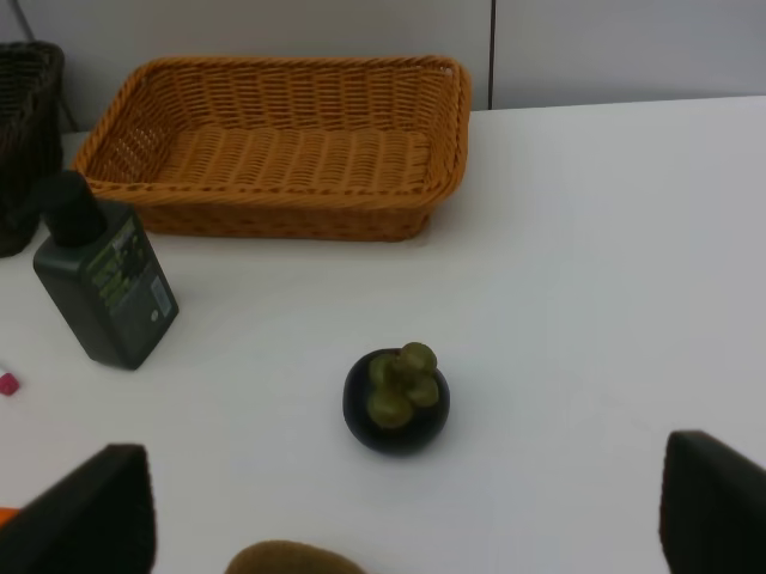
the mangosteen located at (396, 398) observed depth:
404 millimeters
